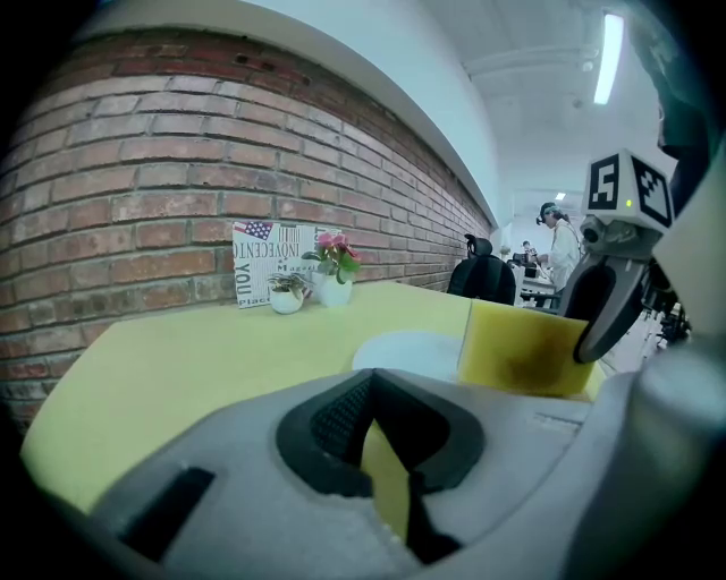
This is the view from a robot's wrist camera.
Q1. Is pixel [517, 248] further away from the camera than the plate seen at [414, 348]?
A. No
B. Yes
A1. B. Yes

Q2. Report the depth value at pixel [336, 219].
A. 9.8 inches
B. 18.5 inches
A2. B. 18.5 inches

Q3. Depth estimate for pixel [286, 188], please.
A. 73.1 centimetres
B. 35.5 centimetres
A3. B. 35.5 centimetres

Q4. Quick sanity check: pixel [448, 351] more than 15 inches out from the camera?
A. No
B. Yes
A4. A. No

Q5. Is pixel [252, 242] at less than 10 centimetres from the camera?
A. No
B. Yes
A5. A. No

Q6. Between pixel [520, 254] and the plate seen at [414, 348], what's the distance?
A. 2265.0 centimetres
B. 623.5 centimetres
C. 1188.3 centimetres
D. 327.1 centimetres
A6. D. 327.1 centimetres

